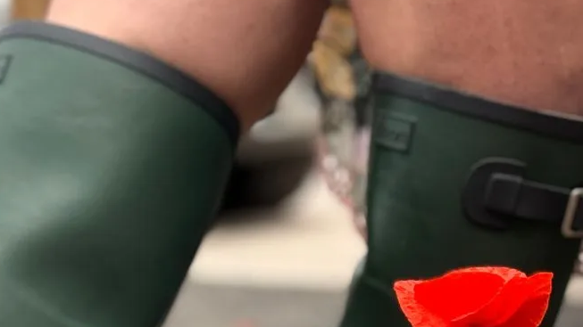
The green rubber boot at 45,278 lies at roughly 120.7 centimeters from the camera.
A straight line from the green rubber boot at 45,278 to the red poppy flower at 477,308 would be 40.0 centimeters long.
